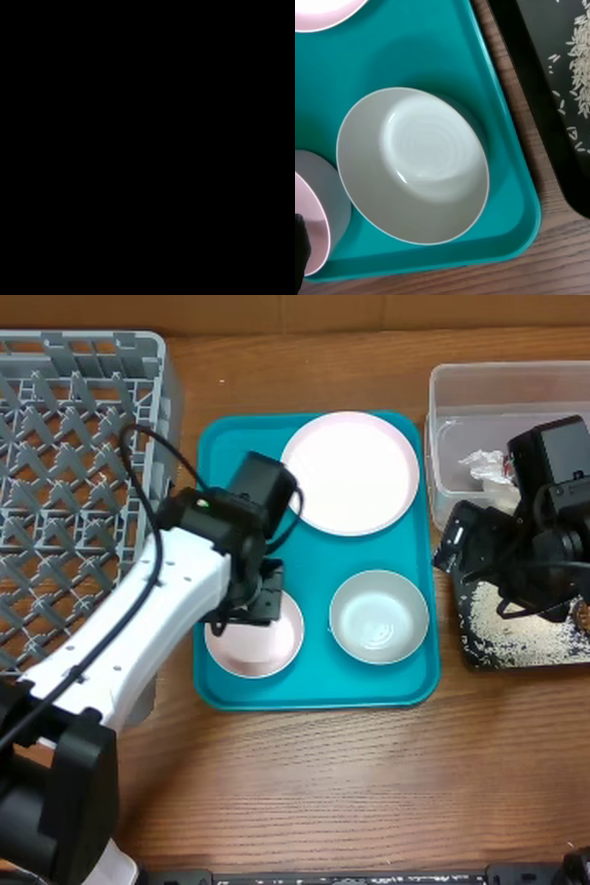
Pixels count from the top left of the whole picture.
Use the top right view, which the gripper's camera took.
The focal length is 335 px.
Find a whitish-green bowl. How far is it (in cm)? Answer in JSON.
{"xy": [412, 164], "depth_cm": 28.9}
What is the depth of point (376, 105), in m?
0.256
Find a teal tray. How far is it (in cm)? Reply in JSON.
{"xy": [494, 135], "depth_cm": 26.0}
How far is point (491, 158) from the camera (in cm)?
26.7
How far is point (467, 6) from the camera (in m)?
0.230
